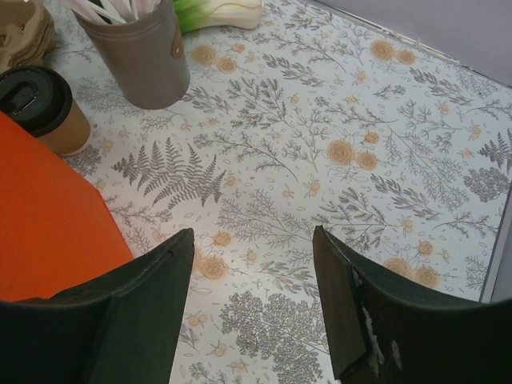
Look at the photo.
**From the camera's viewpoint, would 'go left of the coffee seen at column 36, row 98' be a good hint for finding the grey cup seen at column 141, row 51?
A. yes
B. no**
B

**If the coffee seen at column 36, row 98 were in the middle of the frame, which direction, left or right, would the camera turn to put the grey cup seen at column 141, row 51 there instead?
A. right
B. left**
A

